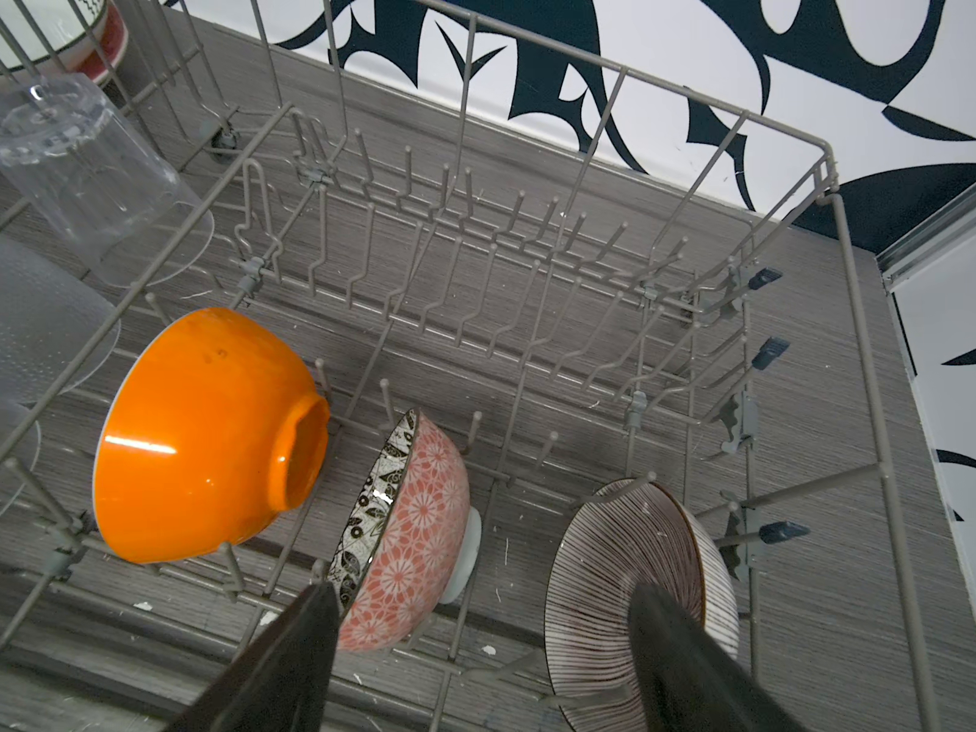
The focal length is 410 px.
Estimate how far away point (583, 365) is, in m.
0.359
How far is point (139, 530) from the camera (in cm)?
15.8
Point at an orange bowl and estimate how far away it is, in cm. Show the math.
Location: (200, 437)
Edges: (141, 355), (258, 533)
Size in pixels = sqrt((258 - 141)^2 + (533 - 355)^2) = 213 px
Physical size ≈ 8.5 cm
Distance = focal length * physical size / size in pixels = 410 * 8.5 / 213 = 16.4 cm
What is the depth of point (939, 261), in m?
0.498
